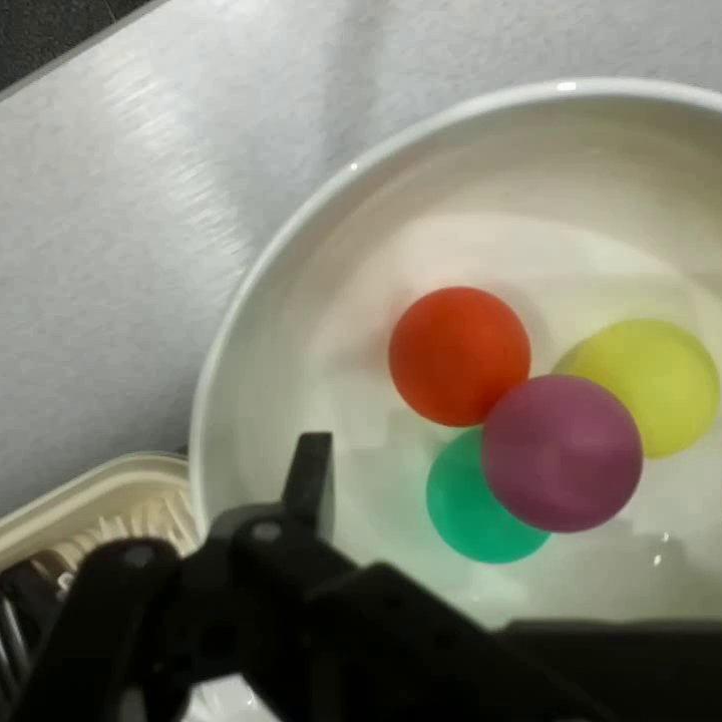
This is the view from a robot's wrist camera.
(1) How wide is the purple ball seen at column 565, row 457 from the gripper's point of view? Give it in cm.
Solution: 4.0 cm.
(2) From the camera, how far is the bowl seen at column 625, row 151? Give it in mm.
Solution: 172 mm.
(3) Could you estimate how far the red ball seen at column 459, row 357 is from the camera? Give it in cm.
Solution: 21.2 cm.
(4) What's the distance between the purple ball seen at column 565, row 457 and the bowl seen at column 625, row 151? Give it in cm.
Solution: 7.4 cm.
